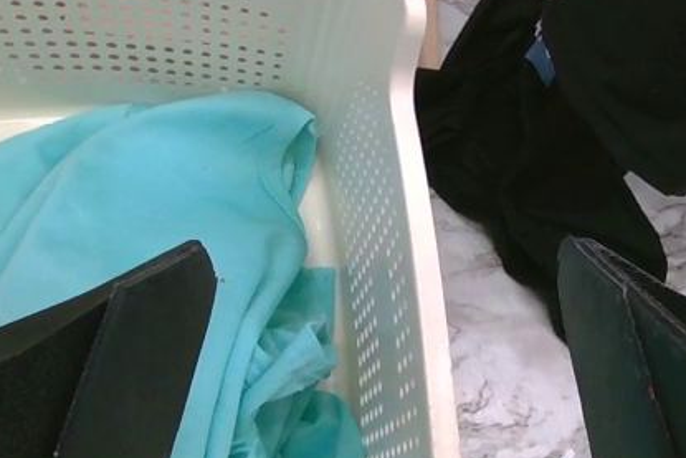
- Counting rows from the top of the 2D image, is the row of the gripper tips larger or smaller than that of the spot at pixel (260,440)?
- Smaller
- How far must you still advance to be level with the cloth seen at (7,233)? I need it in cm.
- 10.0 cm
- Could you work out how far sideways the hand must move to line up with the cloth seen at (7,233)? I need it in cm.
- Left: 19.4 cm
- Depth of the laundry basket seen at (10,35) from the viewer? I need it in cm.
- 34.3 cm
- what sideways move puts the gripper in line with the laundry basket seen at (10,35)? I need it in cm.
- Left: 20.8 cm
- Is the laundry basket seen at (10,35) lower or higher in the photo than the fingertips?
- Higher
